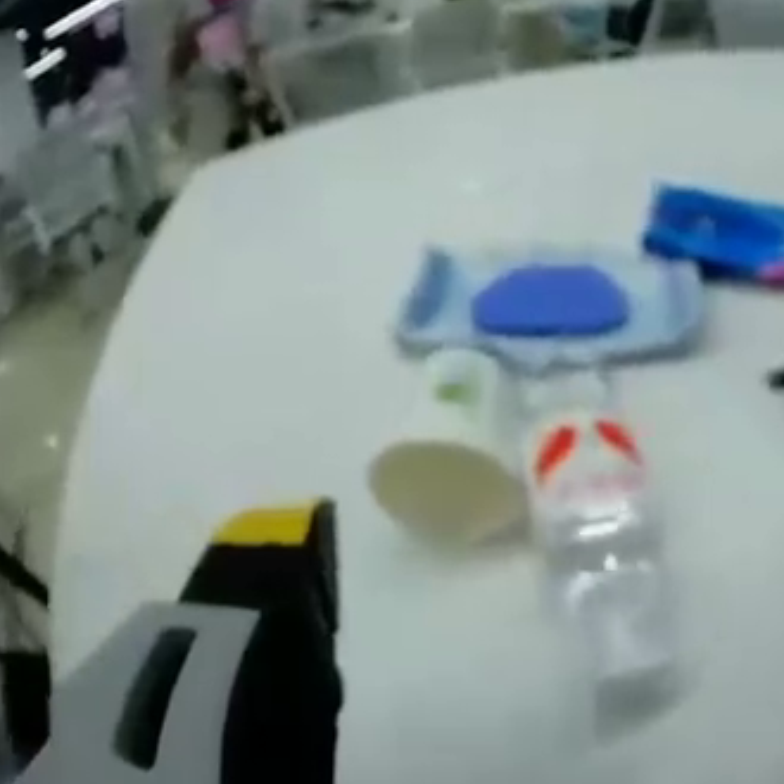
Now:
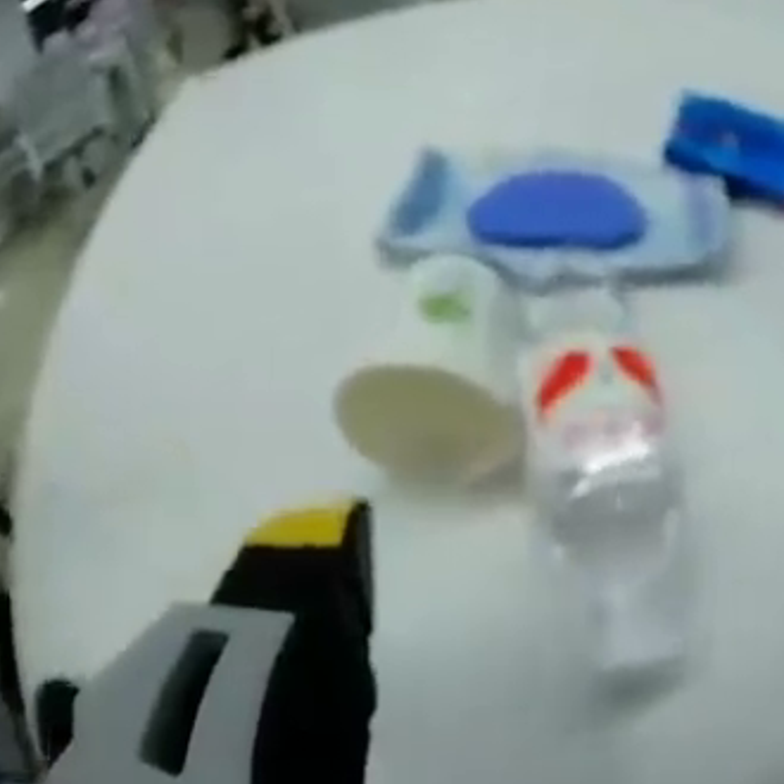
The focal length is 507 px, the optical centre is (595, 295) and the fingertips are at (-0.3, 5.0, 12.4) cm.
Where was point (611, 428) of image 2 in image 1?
[601, 485]
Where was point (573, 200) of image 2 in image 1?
[565, 292]
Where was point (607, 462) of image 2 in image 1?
[598, 513]
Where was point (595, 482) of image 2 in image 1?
[589, 531]
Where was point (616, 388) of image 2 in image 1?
[602, 454]
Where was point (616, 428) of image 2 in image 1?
[605, 485]
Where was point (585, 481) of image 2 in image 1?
[580, 529]
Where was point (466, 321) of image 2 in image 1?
[475, 404]
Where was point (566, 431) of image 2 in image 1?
[562, 488]
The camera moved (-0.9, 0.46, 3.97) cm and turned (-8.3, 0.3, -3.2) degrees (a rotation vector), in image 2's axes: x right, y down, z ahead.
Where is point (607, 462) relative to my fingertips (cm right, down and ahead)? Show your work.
Same point in image 1: (598, 513)
Lens distortion: too large to triangulate
Estimated depth: about 15.6 cm
Right of the camera: about 0.4 cm
Down from the camera: about 5.3 cm
From the fingertips = (right, down, depth) - fingertips = (0.4, 5.3, 15.6) - (-0.3, 5.0, 12.4) = (0.7, 0.3, 3.2) cm
Would the fingertips close on that exact spot? no
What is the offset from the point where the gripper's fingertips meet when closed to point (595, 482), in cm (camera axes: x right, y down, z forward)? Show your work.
Same point in image 1: (589, 531)
Lens distortion: too large to triangulate
Estimated depth: about 15.4 cm
Right of the camera: about 0.0 cm
Down from the camera: about 6.0 cm
From the fingertips = (right, down, depth) - fingertips = (0.0, 6.0, 15.4) - (-0.3, 5.0, 12.4) = (0.3, 1.0, 3.0) cm
Would the fingertips close on that exact spot? no
